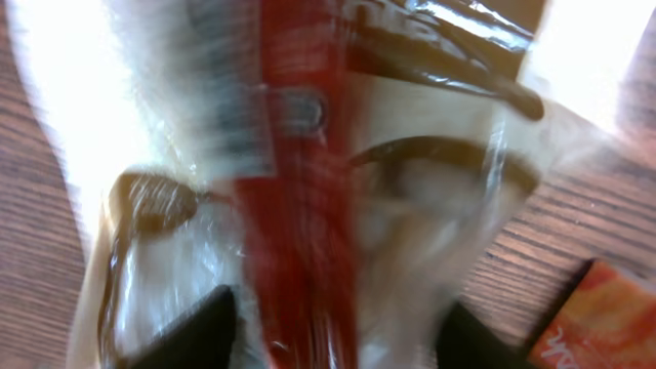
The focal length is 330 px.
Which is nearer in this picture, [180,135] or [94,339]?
[180,135]

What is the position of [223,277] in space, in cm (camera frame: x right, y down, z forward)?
(-3.7, 3.2, 11.7)

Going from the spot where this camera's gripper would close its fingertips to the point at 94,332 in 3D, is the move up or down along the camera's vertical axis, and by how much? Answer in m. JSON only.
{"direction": "down", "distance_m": 0.025}

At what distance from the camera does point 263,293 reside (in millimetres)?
112

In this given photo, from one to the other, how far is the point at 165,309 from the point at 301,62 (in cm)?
10.2

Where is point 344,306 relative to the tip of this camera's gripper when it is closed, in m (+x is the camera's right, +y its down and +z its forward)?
(0.006, 0.008, 0.020)

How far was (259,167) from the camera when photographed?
4.30 inches

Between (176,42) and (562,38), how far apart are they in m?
0.116

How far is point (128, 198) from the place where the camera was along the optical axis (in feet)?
0.376

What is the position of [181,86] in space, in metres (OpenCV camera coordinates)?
(-0.047, -0.031, 0.105)

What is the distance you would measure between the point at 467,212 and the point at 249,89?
8.3 cm

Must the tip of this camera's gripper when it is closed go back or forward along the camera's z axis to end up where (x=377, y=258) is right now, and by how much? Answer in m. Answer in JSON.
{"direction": "forward", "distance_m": 0.019}

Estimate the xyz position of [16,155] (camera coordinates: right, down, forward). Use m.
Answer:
(-0.107, -0.010, 0.113)

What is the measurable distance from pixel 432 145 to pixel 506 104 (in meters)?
0.026

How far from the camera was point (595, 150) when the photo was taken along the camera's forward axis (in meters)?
0.108

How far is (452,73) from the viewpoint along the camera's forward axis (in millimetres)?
101

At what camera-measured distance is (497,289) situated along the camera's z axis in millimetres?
123

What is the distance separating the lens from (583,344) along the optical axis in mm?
106

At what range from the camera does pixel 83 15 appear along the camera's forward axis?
0.100 m

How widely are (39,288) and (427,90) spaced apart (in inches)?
6.37

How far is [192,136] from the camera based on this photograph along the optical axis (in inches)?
4.29

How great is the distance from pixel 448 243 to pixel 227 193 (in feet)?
0.258

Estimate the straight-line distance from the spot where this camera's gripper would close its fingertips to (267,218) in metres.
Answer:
0.033

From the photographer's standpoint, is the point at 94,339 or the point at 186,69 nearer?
the point at 186,69
